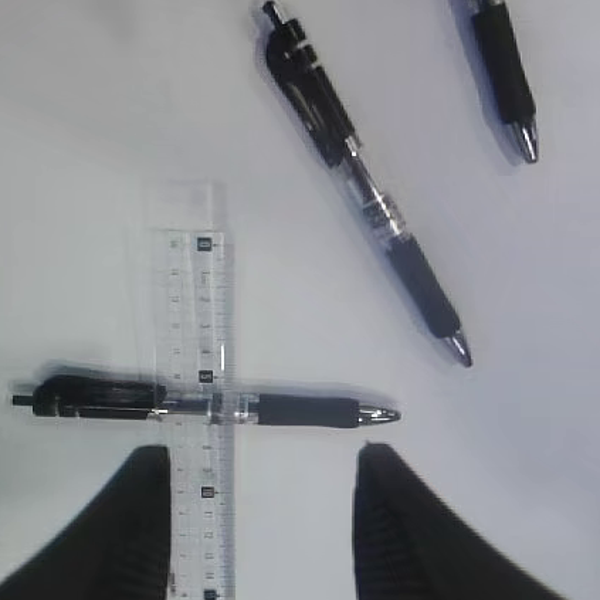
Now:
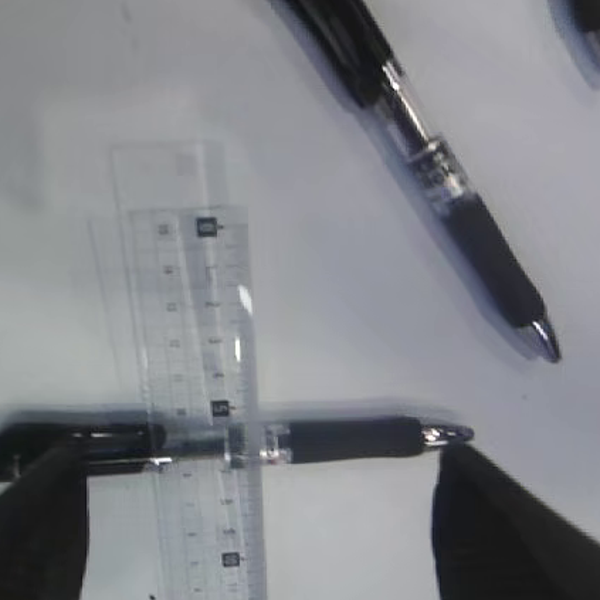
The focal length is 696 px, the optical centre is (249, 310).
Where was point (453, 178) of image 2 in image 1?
[393, 223]
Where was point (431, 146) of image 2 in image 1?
[378, 199]
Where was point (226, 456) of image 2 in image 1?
[208, 412]
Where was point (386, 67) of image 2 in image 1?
[348, 140]
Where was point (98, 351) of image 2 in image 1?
[121, 326]
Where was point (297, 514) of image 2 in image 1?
[260, 463]
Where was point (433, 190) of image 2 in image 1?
[378, 230]
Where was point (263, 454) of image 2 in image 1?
[236, 414]
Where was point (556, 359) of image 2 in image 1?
[468, 364]
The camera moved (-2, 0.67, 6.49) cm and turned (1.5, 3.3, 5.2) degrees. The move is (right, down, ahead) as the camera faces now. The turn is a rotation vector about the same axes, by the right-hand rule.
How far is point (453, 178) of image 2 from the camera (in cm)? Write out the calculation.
In image 1: (393, 223)
Lens distortion: small
Without the rotation = (393, 223) rotated by (-1.5, -3.3, -5.2) degrees = (344, 231)
Shift in x = 344 - 453 = -109 px
Pixels from centre = 344 - 249 = 95 px
Depth = (focal length * move right - pixels from centre * move ahead) / shift = (696 * (-2) - 95 * 6.49) / (-109) = (-1392 - 616.55) / (-109) = -2008.55 / (-109) = 18.4 cm
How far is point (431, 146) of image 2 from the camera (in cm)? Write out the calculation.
In image 1: (378, 199)
Lens distortion: small
Without the rotation = (378, 199) rotated by (-1.5, -3.3, -5.2) degrees = (327, 209)
Shift in x = 327 - 431 = -104 px
Pixels from centre = 327 - 249 = 78 px
Depth = (focal length * move right - pixels from centre * move ahead) / shift = (696 * (-2) - 78 * 6.49) / (-104) = (-1392 - 506.22) / (-104) = -1898.22 / (-104) = 18.3 cm
